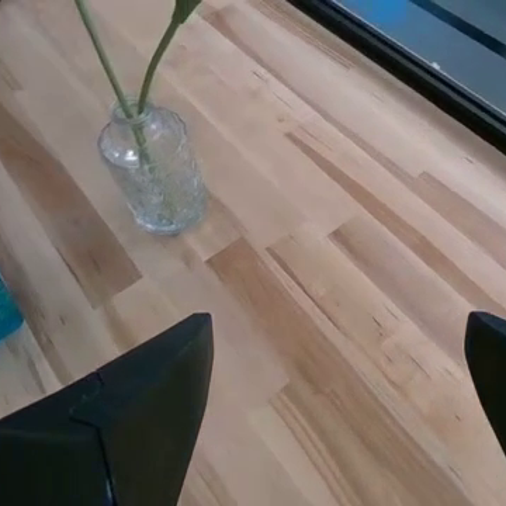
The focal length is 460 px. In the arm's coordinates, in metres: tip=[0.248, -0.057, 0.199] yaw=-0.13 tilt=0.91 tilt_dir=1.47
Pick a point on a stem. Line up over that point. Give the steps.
Stem: at (173, 23)
Spot straight below the gripper: (330, 457)
Error right in the image: about -0.081 m
Error up in the image: about 0.191 m
Image right, in the arm's axes = (cos(yaw), sin(yaw)) = (cos(-0.13), sin(-0.13)) = (0.992, -0.130)
Image up, in the arm's axes = (-sin(yaw), cos(yaw)) = (0.130, 0.992)
Move = error right * image right + error up * image up = -0.081 * (0.992, -0.130) + 0.191 * (0.130, 0.992) = (-0.056, 0.200) m
Goal = tip + move = (0.248, -0.057) + (-0.056, 0.200) = (0.192, 0.143) m
Length of the move = sqrt((-0.056)^2 + 0.200^2) = 0.208 m
Lined up to begin with (within 0.02 m)? 0.208 >= 0.02, so no
